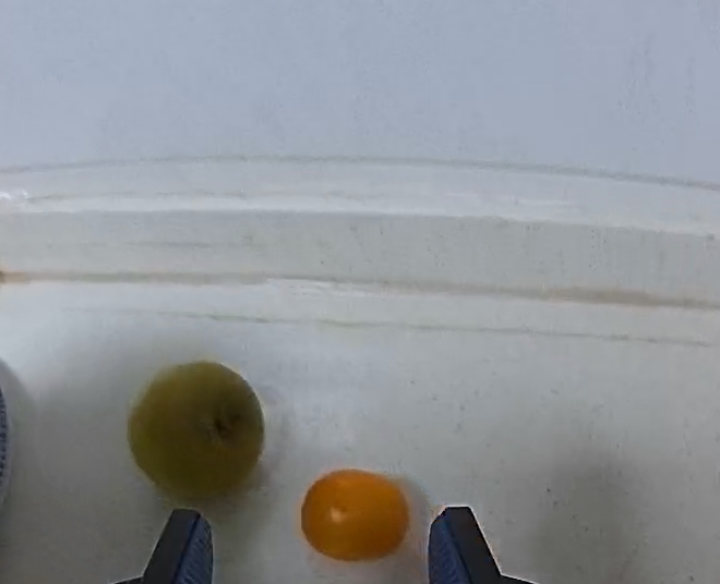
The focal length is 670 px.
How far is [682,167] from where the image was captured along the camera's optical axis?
0.968 ft

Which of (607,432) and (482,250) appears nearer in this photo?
(607,432)

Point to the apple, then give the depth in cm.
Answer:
(198, 429), 21.6 cm

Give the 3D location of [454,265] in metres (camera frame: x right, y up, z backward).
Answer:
(0.046, 0.013, -0.324)

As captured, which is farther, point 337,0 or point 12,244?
point 12,244

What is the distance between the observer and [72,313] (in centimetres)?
32.8

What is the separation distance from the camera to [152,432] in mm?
216

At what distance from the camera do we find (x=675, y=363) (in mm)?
290

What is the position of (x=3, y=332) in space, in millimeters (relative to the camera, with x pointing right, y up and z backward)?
(-186, -19, -318)

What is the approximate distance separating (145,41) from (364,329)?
16.9 centimetres

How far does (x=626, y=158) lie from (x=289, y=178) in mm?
161

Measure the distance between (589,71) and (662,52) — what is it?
35mm

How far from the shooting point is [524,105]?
0.288m

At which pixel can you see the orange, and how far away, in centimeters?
(354, 514), 20.5 centimeters

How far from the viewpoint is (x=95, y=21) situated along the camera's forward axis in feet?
0.910

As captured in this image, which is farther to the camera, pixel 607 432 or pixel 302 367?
pixel 302 367

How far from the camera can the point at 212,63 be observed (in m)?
0.289

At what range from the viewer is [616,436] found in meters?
0.258

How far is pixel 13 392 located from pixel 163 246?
106 mm
